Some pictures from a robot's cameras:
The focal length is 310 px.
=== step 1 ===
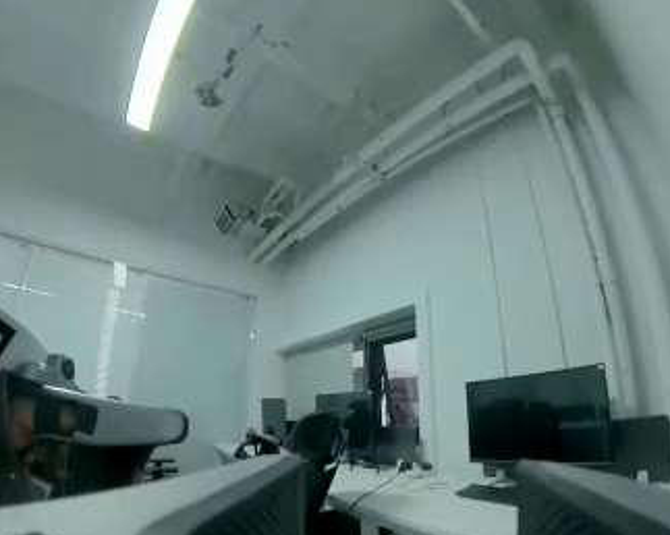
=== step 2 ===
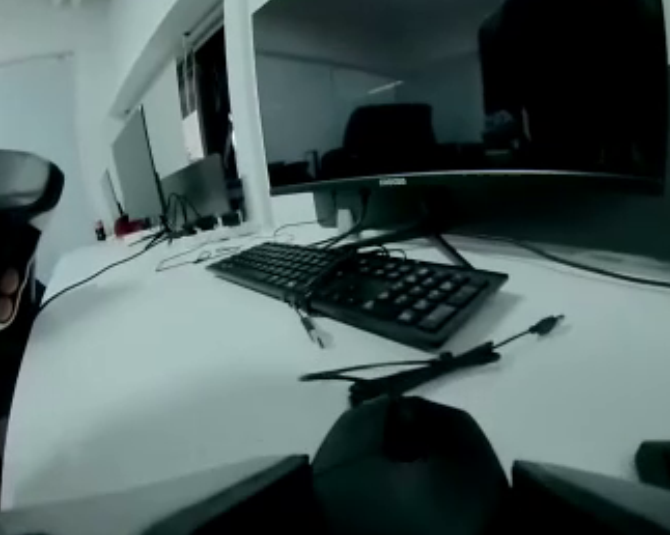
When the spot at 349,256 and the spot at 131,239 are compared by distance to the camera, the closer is the spot at 349,256.
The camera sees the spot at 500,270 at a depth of 0.33 m.
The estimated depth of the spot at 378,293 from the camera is 0.27 m.
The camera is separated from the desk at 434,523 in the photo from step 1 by 0.73 m.
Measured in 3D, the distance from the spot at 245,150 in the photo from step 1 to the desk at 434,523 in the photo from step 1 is 3.53 m.
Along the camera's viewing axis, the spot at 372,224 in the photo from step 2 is 0.61 m out.
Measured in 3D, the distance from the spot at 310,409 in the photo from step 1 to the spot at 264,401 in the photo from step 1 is 0.46 m.
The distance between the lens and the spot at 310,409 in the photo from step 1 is 2.87 m.
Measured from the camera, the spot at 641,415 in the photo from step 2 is 0.11 m away.
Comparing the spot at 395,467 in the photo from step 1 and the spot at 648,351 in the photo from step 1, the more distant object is the spot at 395,467 in the photo from step 1.
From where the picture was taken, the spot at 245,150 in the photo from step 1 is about 3.37 m away.
